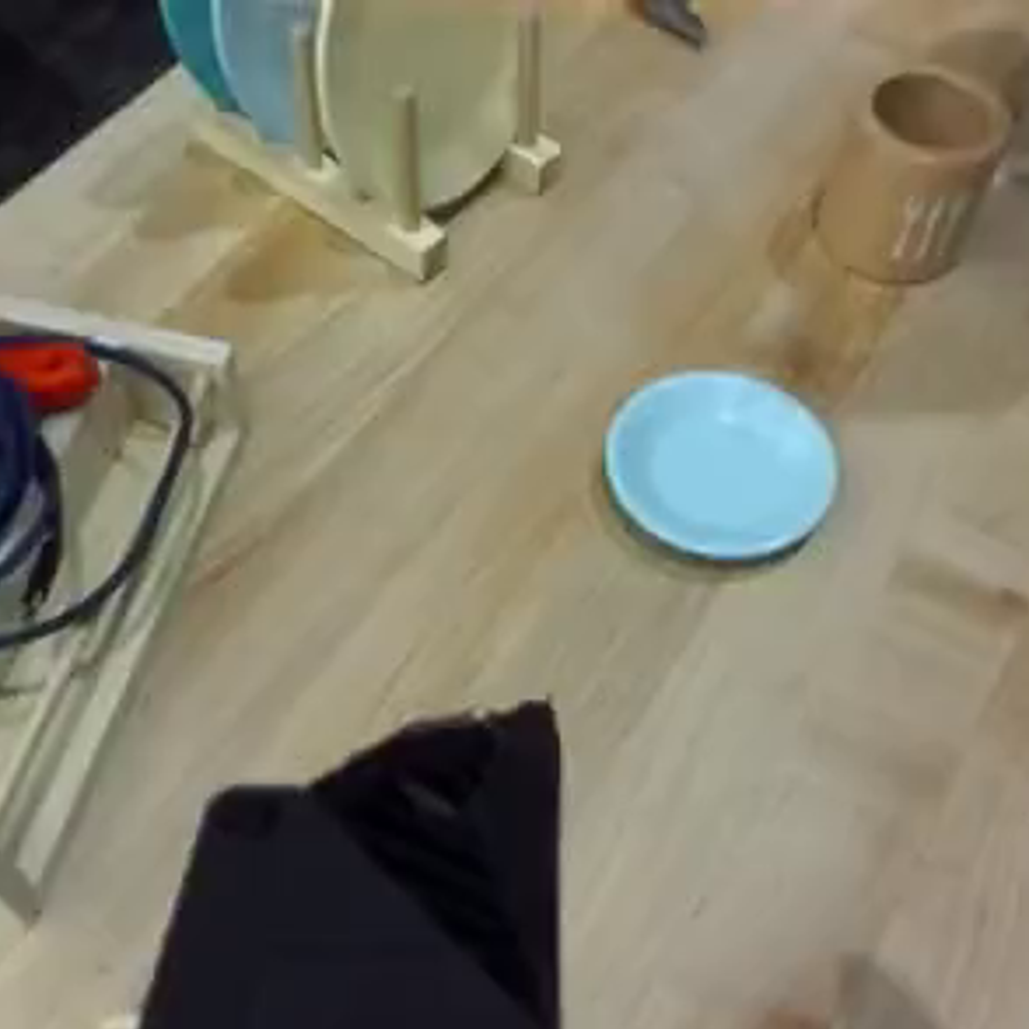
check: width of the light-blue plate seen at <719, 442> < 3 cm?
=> no
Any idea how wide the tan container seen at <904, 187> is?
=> about 5.3 cm
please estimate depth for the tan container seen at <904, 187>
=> about 46.1 cm
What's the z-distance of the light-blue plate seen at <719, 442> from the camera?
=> about 44.8 cm
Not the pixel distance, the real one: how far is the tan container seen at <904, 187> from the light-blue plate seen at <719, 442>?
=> about 11.8 cm
